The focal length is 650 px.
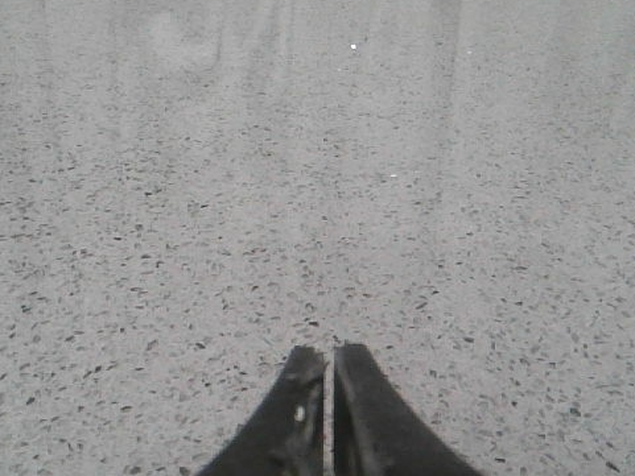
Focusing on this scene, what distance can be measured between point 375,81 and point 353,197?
133 millimetres

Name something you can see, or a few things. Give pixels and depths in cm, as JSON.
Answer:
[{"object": "speckled grey bench", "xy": [169, 212], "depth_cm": 24.5}]

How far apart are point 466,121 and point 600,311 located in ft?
0.482

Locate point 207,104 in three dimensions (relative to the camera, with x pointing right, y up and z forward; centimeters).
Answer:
(-5.5, 6.7, 33.0)

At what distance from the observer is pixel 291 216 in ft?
0.814

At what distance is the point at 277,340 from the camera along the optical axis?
0.193 meters

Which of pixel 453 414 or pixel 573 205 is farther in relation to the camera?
pixel 573 205

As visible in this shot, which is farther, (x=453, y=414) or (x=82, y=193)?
(x=82, y=193)

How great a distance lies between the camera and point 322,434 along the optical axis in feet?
0.316

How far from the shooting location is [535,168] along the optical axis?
0.293m

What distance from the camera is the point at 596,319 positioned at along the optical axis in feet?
0.683

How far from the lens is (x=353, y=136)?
30.9 centimetres

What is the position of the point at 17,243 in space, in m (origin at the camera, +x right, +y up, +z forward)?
(-0.102, -0.002, 0.224)

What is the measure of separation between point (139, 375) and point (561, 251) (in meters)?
0.155

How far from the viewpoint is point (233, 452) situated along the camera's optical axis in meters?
0.077

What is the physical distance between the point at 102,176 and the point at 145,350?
0.340 feet

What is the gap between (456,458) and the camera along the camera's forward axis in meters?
0.076

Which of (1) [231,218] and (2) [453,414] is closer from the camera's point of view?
(2) [453,414]
